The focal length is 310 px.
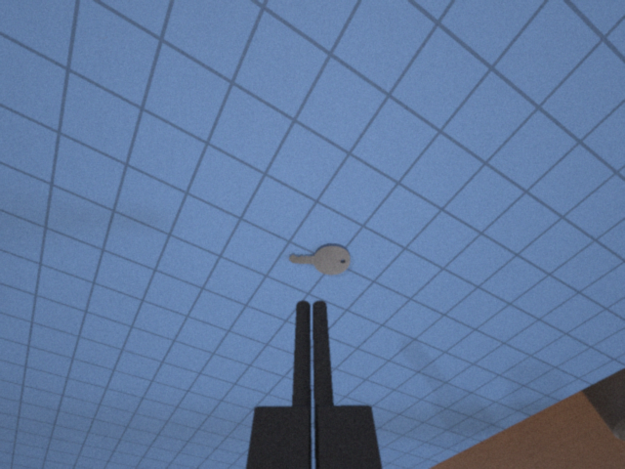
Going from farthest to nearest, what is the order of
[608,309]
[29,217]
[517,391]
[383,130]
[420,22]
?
[517,391] > [608,309] > [29,217] > [383,130] > [420,22]

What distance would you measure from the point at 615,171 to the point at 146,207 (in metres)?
0.31

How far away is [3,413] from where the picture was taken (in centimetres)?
36.4

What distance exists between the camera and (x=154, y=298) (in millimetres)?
261

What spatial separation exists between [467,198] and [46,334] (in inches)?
14.77

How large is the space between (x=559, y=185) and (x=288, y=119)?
18.1 centimetres

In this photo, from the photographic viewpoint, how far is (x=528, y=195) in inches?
8.22

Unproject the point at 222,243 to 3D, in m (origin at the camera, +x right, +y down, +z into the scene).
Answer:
(-0.067, 0.007, 0.230)

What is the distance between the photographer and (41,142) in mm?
187

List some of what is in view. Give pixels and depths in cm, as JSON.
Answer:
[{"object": "key", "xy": [325, 259], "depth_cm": 23.3}]

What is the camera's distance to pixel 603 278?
251 mm

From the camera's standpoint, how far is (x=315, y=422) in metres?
0.10

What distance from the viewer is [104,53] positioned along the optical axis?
161 millimetres

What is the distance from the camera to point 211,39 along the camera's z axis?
6.23 inches

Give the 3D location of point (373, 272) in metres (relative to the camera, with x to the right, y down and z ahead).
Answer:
(0.048, 0.030, 0.246)

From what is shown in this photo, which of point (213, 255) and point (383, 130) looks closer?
point (383, 130)

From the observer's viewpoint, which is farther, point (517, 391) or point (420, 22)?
point (517, 391)

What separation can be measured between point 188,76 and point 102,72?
46mm
